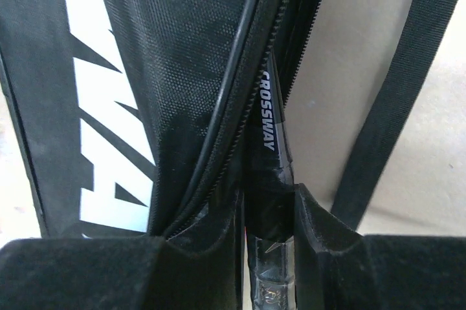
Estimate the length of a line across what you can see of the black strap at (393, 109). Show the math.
Real span ≈ 1.7 cm
Opposite edges: (374, 102), (408, 115)
Span in the image = sqrt((408 - 374)^2 + (115 - 102)^2) = 36 px
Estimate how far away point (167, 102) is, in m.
0.105
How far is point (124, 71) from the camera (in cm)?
12.0
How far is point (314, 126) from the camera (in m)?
0.156
